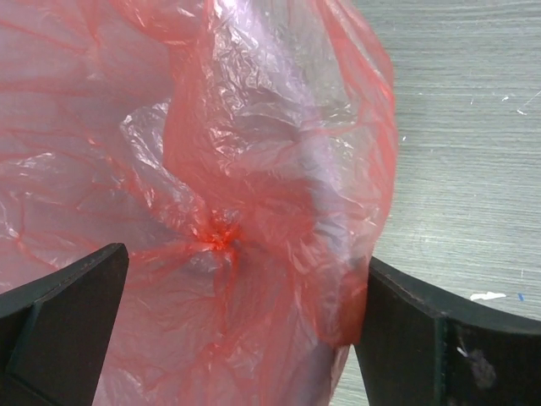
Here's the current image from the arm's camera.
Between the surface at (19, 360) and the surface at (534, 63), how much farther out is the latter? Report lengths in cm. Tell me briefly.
25.7 cm farther.

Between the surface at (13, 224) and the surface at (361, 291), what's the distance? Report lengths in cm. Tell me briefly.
Roughly 18.1 cm in a straight line.

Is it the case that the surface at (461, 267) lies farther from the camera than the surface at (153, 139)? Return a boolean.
true

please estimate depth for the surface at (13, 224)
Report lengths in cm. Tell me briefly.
18.5 cm, roughly.

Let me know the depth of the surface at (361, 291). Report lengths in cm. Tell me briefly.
Somewhere near 12.3 cm.

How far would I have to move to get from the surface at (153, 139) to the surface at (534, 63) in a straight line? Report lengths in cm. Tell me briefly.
About 32.7 cm apart.

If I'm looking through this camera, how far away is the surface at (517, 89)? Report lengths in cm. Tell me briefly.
The depth is 33.3 cm.

